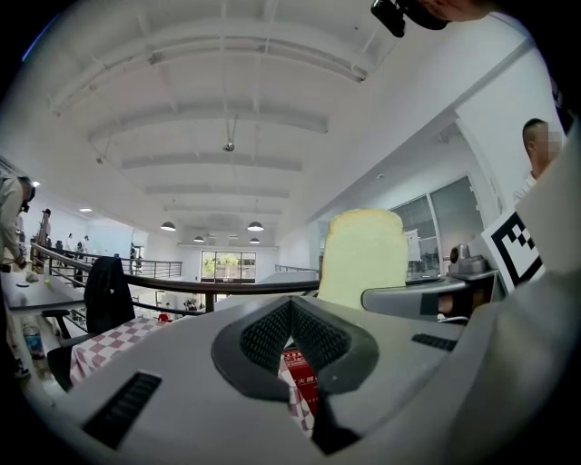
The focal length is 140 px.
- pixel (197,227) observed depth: 6.27 m.
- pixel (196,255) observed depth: 6.31 m.
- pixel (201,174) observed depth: 3.66 m.
